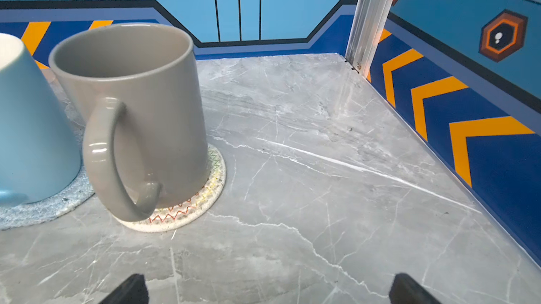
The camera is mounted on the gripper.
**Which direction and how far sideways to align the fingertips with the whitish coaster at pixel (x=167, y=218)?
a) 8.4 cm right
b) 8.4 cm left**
b) 8.4 cm left

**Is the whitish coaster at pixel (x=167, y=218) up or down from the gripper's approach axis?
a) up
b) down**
b) down

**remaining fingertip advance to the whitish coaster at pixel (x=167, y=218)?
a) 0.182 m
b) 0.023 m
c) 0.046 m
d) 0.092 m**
d) 0.092 m

